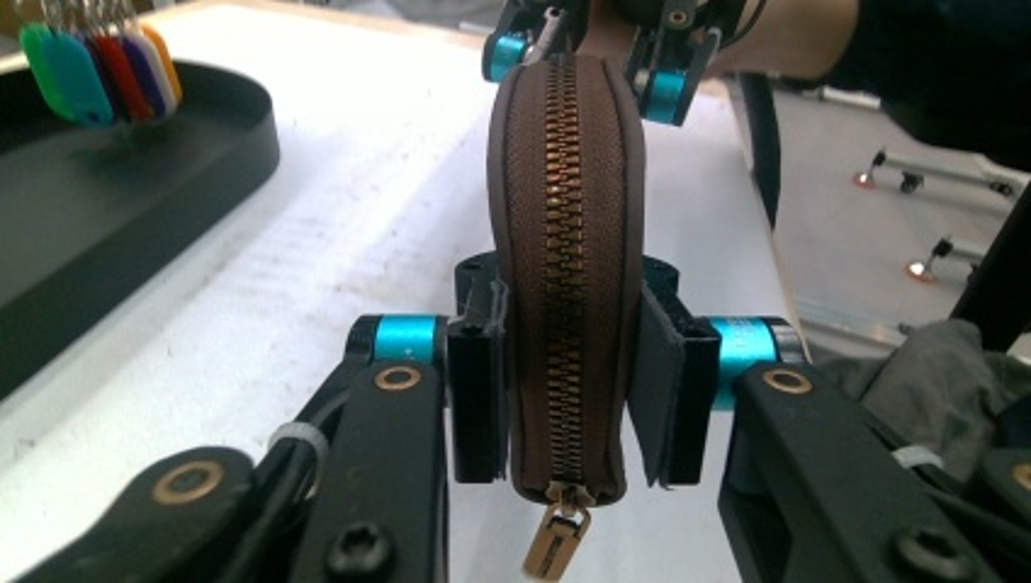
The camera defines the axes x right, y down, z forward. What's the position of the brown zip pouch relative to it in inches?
0.3, -1.0, 3.4
